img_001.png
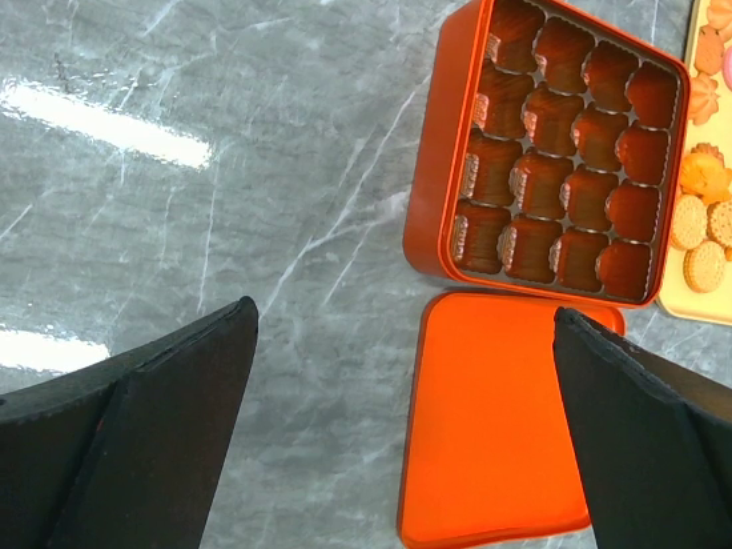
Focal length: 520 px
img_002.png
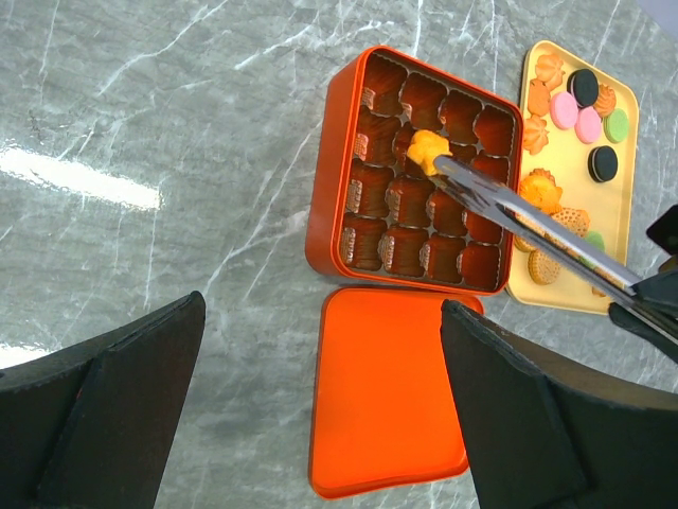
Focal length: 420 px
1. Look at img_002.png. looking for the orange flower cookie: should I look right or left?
right
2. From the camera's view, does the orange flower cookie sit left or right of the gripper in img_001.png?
right
